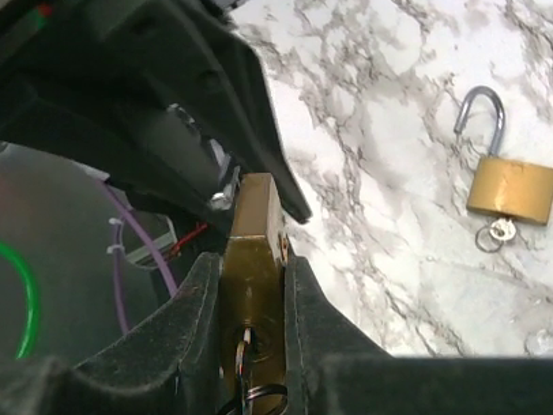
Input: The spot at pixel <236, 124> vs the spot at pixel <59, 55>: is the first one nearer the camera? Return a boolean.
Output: false
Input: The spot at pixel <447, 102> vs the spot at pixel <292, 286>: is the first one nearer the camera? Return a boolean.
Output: false
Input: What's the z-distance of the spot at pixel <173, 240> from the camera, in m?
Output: 0.585
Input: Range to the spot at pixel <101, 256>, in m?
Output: 0.615
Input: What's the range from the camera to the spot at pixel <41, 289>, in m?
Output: 0.630
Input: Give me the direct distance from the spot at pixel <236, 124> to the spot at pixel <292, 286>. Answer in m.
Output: 0.090
